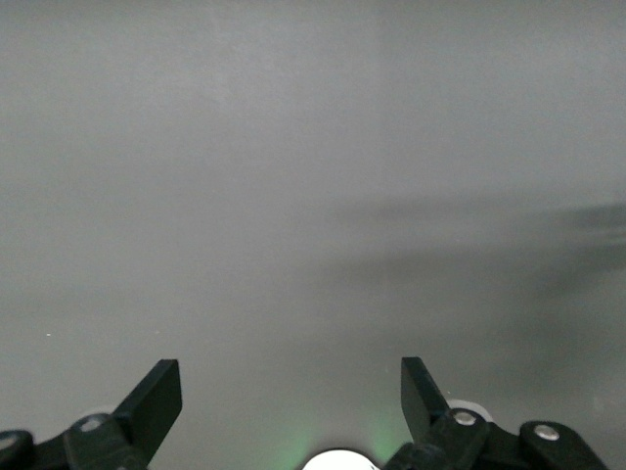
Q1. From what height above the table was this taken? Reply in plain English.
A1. The lens's height over the table is 54.6 centimetres.

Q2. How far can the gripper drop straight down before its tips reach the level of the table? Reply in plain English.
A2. The fingertips are 40.8 centimetres off the table.

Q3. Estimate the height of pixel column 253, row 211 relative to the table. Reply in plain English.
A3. Measured up from the table, pixel column 253, row 211 is at 0.0 centimetres.

